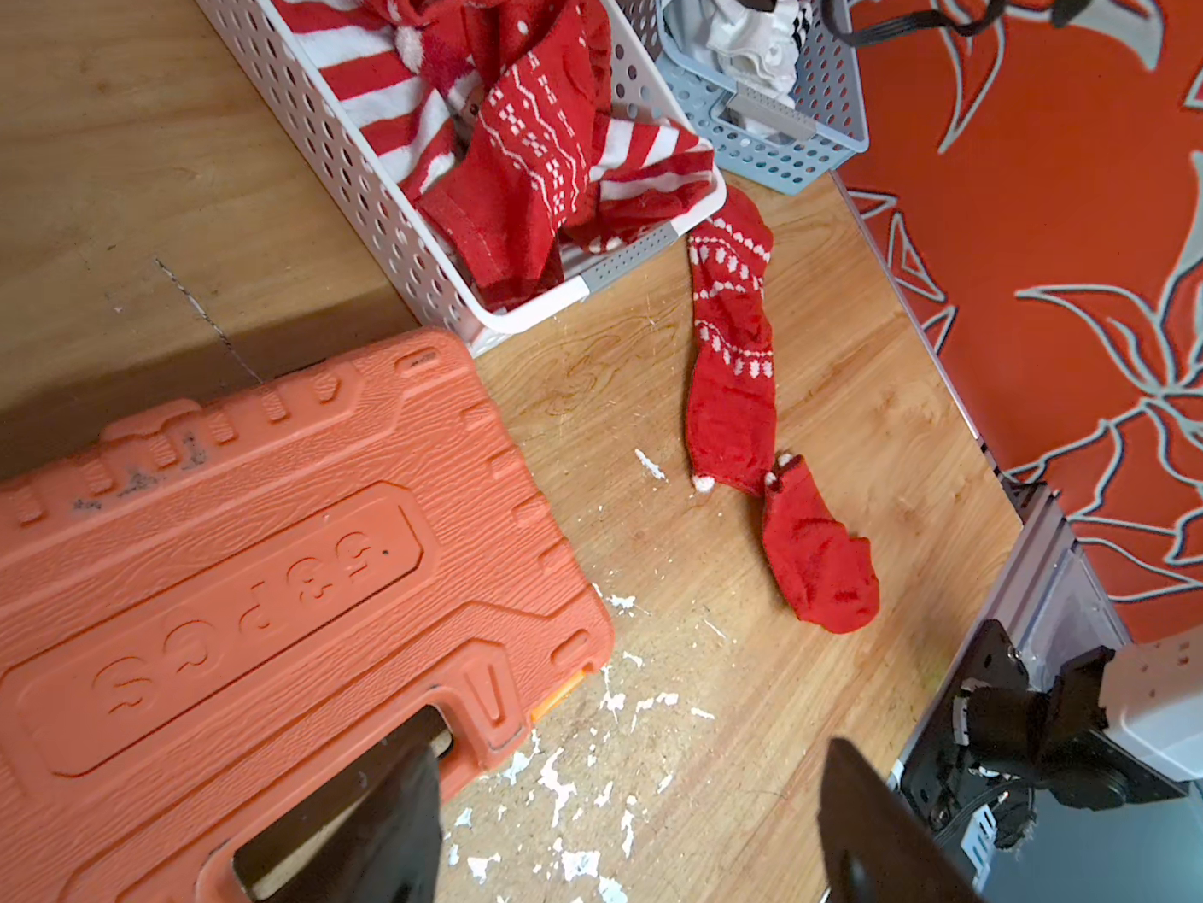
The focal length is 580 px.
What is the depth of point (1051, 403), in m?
0.637
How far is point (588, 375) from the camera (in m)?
0.395
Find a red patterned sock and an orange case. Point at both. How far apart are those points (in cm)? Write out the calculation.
Red patterned sock: at (732, 380), depth ≈ 44.9 cm
Orange case: at (101, 658), depth ≈ 20.1 cm
Difference across the image ≈ 29.2 cm
Depth difference = 44.9 - 20.1 = 24.8 cm
Total distance = √(difference across the image² + depth difference²) = √(29.2² + 24.8²) = 38.3 cm
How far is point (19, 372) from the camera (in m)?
0.251
